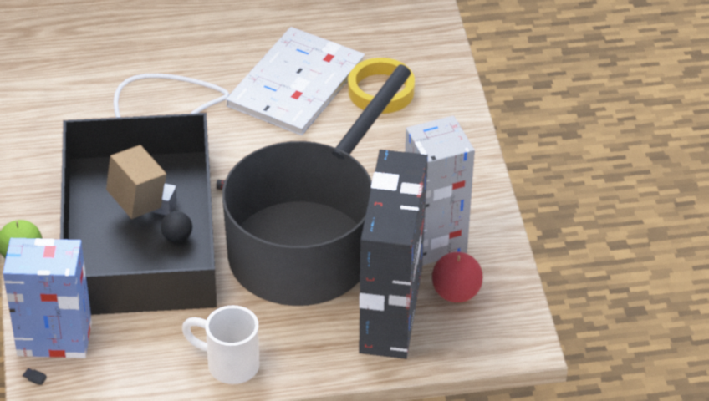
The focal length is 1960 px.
Prompt: What is the distance between the camera and the mug at pixel (228, 343)?
Response: 243 cm

Prompt: The box at pixel (392, 253) is how far from the camera?
Response: 238 cm

Prompt: Tell me the distance between the camera and the pot at pixel (302, 213).
Response: 270 cm

Prompt: Estimate how far from the lens the point at (455, 189) is.
Response: 255 cm

Prompt: Which of the two, the point at (445, 272) or the point at (53, 38), is further from the camera?
Response: the point at (53, 38)

Prompt: please estimate depth for the book at pixel (294, 81)
Response: 287 cm

